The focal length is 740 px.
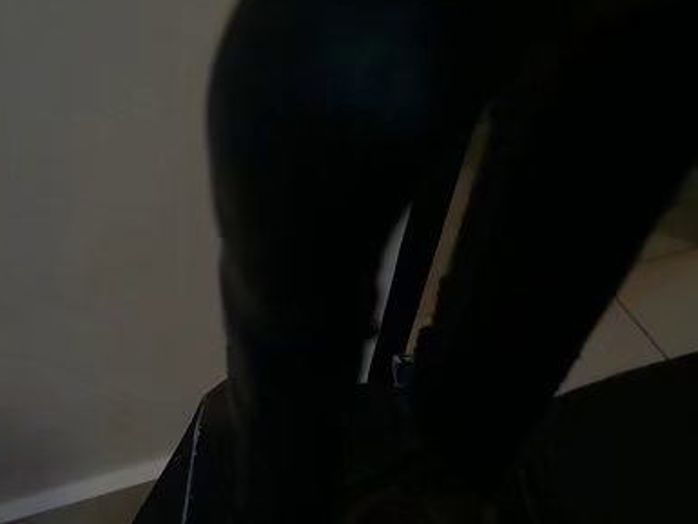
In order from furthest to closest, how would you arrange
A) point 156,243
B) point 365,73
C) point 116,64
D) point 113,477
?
point 113,477 > point 156,243 > point 116,64 > point 365,73

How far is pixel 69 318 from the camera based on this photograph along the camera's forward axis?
0.487 metres

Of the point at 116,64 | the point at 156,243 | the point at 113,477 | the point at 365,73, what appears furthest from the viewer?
the point at 113,477

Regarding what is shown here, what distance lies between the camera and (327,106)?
62mm

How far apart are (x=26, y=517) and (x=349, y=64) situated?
0.691 m

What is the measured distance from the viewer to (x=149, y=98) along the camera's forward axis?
15.74 inches

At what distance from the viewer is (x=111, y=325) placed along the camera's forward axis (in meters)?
0.506

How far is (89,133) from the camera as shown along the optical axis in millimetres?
401

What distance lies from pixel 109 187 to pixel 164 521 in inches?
15.22

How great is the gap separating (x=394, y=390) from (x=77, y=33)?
0.343 m

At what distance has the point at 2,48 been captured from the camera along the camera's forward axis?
351 mm

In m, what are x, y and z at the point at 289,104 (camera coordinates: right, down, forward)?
(-0.005, -0.014, 0.063)

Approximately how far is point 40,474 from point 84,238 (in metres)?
0.274

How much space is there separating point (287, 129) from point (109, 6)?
338 millimetres

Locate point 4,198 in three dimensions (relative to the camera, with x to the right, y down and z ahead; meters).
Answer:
(-0.200, -0.037, 0.407)

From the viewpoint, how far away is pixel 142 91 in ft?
1.298

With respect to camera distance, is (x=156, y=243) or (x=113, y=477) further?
(x=113, y=477)

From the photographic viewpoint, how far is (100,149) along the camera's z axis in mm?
410

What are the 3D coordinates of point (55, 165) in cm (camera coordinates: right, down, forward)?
(-16.8, -5.5, 40.5)

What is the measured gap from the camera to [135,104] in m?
0.399
